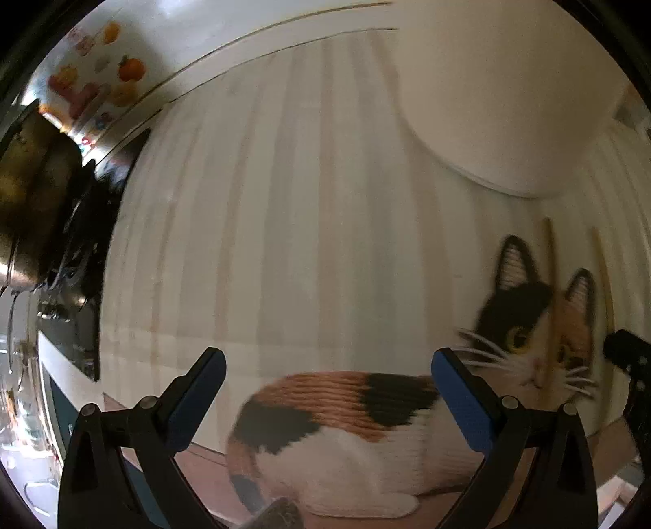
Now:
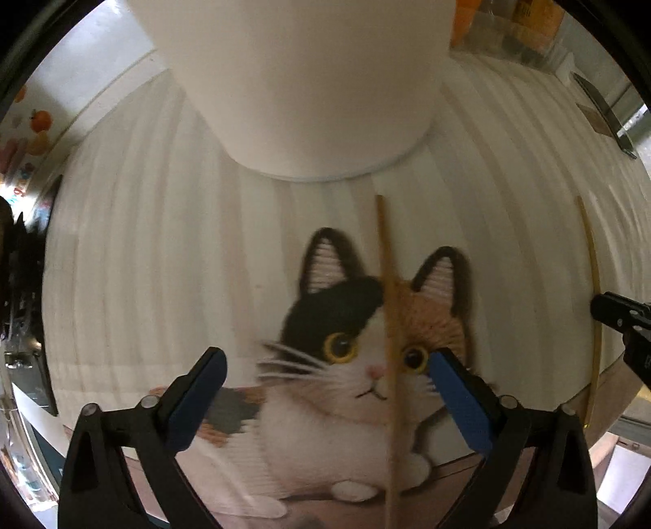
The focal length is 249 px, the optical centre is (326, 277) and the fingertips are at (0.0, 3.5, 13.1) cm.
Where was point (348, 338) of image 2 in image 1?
[526, 332]
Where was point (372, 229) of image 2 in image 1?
[543, 244]
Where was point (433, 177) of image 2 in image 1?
[575, 213]
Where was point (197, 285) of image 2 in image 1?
[388, 265]
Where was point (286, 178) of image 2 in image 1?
[485, 182]
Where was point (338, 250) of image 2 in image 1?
[522, 256]
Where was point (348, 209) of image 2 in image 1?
[526, 223]
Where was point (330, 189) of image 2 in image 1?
[512, 203]
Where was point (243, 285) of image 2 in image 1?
[443, 273]
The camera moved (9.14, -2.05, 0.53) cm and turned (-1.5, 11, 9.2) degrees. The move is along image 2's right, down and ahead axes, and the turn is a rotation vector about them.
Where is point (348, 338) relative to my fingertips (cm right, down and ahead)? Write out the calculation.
Match in image 1: (526, 332)
Lens distortion: too large to triangulate
Depth by eye ≈ 13.3 cm
Right of the camera = (x - centre x) × depth / focal length = (348 - 326) × 13.3 / 249 = 1.2 cm
Down from the camera = (y - centre y) × depth / focal length = (338 - 277) × 13.3 / 249 = 3.3 cm
From the fingertips = (right, down, depth) - fingertips = (1.2, 3.3, 13.3) - (0.0, 3.5, 13.1) = (1.2, -0.2, 0.2) cm
Between the fingers? yes
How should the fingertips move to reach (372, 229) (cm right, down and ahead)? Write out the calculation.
Match in image 1: (543, 244)
Lens distortion: too large to triangulate
Depth by eye ≈ 14.1 cm
Right of the camera = (x - centre x) × depth / focal length = (372 - 326) × 14.1 / 249 = 2.6 cm
Down from the camera = (y - centre y) × depth / focal length = (229 - 277) × 14.1 / 249 = -2.7 cm
From the fingertips = (right, down, depth) - fingertips = (2.6, -2.7, 14.1) - (0.0, 3.5, 13.1) = (2.6, -6.2, 1.0) cm
Between the fingers? no
